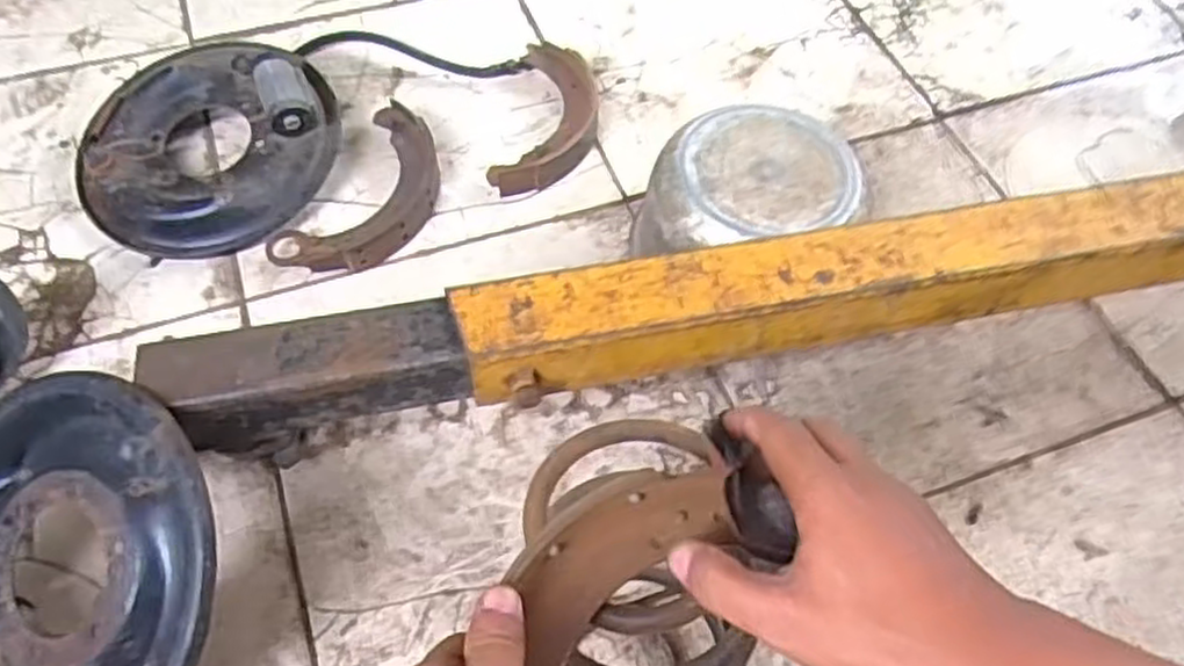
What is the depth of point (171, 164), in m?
0.870
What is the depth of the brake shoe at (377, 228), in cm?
91.8
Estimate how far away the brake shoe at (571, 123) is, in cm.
98.9
